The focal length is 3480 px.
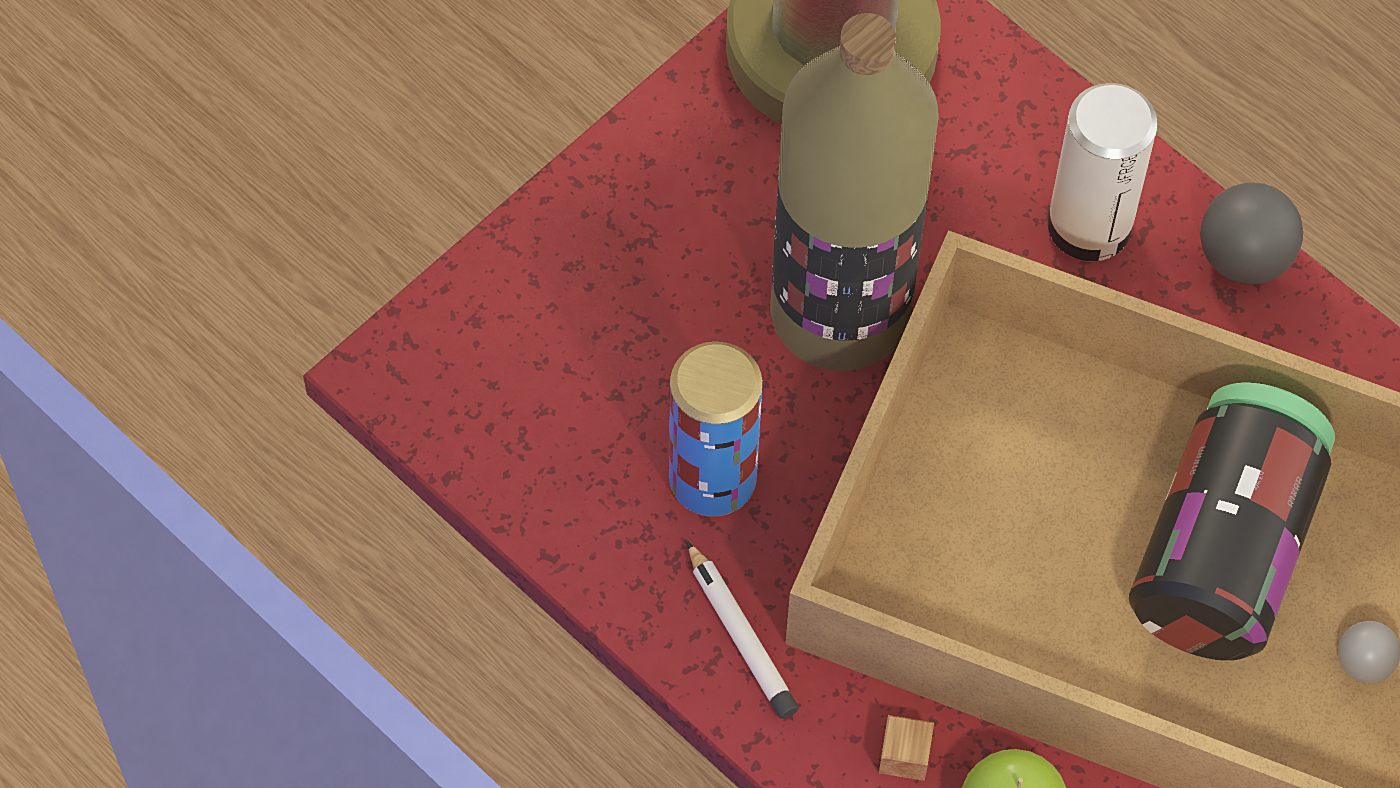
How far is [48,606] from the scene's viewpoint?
9.988 ft

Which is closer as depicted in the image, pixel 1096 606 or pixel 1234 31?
pixel 1096 606

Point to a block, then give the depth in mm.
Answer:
[906, 747], 2008 mm

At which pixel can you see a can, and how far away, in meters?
(714, 428), 1.992 meters

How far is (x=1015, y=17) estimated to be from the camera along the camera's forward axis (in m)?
3.335

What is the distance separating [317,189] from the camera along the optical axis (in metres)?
3.239

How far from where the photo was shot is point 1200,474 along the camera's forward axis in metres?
2.035

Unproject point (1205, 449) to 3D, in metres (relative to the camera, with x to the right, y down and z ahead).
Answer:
(0.297, 0.033, 2.045)

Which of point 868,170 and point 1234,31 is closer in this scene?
point 868,170

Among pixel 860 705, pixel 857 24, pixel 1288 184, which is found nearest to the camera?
pixel 857 24

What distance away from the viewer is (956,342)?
2156mm

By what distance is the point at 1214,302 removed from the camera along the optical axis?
2.174m

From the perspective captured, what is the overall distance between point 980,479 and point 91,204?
1.356 meters

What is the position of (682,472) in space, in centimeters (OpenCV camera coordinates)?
(-1.0, 4.7, 206.2)

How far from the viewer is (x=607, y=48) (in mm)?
3314

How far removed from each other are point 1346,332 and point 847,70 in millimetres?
438

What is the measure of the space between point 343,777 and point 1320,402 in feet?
2.121

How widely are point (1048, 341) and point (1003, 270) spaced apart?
7.4 centimetres

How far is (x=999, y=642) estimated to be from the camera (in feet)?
6.774
